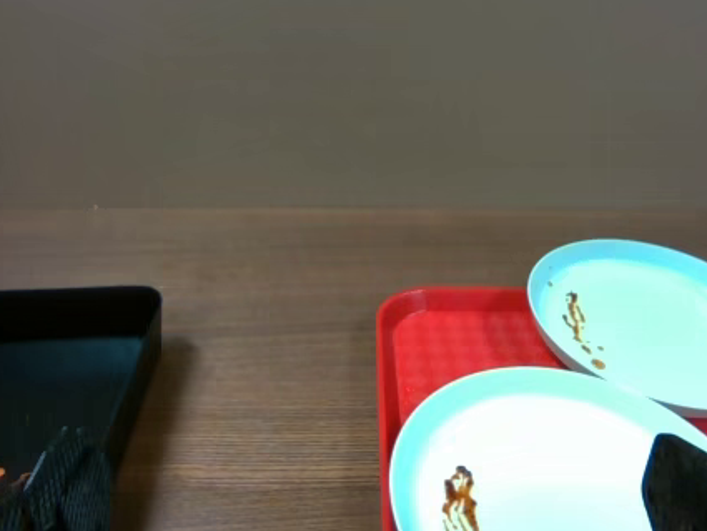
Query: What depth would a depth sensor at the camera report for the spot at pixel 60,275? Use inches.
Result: approx. 19.1 in
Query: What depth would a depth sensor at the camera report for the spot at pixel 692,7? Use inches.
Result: approx. 20.2 in
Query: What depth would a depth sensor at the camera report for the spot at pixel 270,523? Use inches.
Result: approx. 10.7 in
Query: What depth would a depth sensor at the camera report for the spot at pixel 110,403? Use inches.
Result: approx. 13.5 in
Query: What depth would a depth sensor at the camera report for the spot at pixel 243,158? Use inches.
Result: approx. 23.3 in
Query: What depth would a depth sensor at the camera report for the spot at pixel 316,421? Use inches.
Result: approx. 13.1 in
